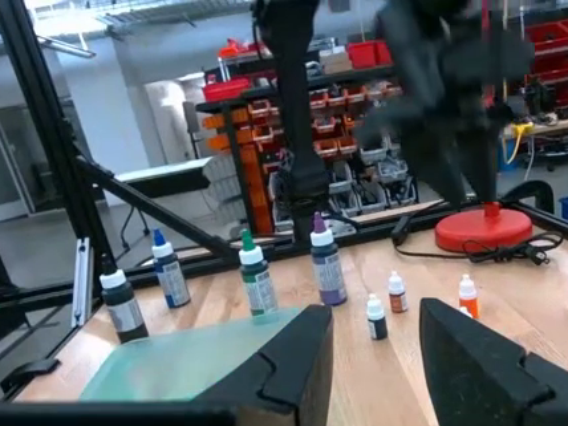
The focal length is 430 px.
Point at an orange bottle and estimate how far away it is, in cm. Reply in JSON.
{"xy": [467, 285], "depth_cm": 45.5}
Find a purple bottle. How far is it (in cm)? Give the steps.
Pixel: (325, 251)
Edge pixels: (316, 212), (334, 304)
Size in the image = sqrt((334 - 316)^2 + (304 - 212)^2) = 94 px
Actual size: about 11.8 cm
Depth = focal length * actual size / size in the image = 430 * 11.8 / 94 = 54.0 cm
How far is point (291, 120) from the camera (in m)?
0.67
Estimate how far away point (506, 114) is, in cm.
40.0
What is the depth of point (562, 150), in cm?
361.9
